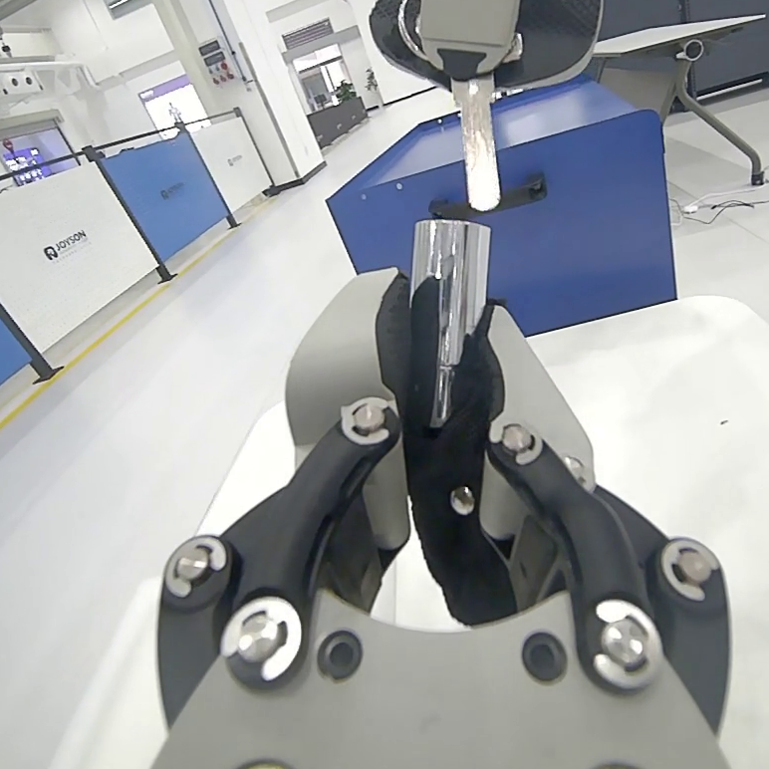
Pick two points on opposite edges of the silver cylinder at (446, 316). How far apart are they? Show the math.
Physical size ≈ 5.1 cm
Endpoints: (438, 427), (453, 220)
Apparent size = sqrt((453 - 438)^2 + (427 - 220)^2) = 208 px
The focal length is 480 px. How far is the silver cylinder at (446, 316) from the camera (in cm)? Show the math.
Distance from the camera = focal length * physical size / apparent size = 480 * 5.1 / 208 = 11.8 cm
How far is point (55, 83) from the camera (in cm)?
588.6
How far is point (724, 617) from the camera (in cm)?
6.6
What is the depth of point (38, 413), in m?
2.411
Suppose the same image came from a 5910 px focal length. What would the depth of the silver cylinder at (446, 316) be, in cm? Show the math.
Distance from the camera = focal length * physical size / apparent size = 5910 * 5.1 / 208 = 144.9 cm
